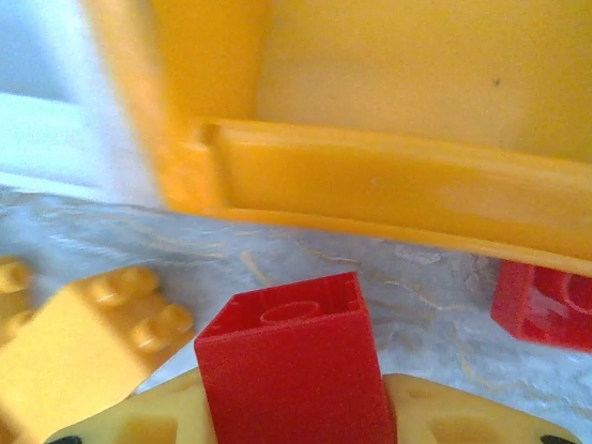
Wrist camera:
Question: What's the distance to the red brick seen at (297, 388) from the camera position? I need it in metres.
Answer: 0.068 m

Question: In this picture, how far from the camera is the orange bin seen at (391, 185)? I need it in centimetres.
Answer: 8.2 cm

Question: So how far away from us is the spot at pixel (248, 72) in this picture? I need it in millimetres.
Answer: 114 mm

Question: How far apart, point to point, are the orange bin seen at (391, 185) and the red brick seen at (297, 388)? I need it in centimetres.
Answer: 4.2 cm

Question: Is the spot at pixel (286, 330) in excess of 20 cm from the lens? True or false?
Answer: false

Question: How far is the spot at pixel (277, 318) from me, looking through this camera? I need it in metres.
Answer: 0.091 m

